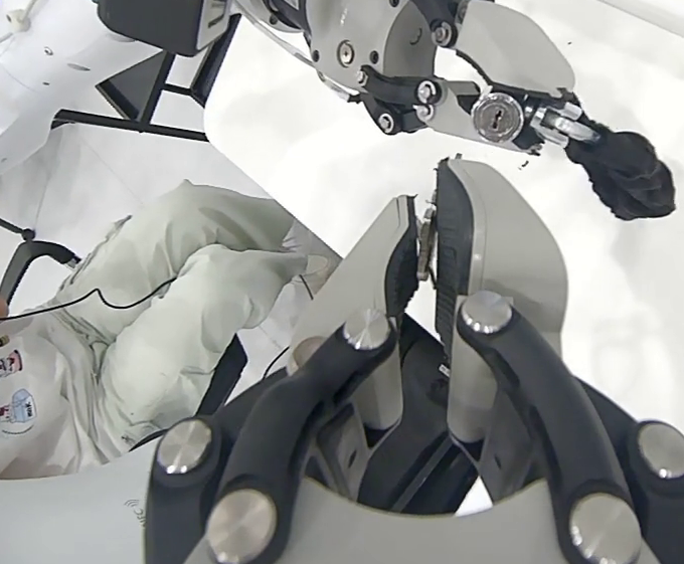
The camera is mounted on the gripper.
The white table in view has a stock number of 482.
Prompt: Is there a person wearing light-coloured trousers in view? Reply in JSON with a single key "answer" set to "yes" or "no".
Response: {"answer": "yes"}

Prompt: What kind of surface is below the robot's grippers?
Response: There is a plain white tabletop below the grippers.

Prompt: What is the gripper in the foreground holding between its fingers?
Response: A small, thin metal object

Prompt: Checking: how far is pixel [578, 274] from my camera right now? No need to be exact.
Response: The camera is separated from pixel [578, 274] by 0.42 metres.

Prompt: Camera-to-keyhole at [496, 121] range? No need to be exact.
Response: By my estimate, the keyhole at [496, 121] is 0.16 metres from the camera.

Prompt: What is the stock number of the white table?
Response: 482

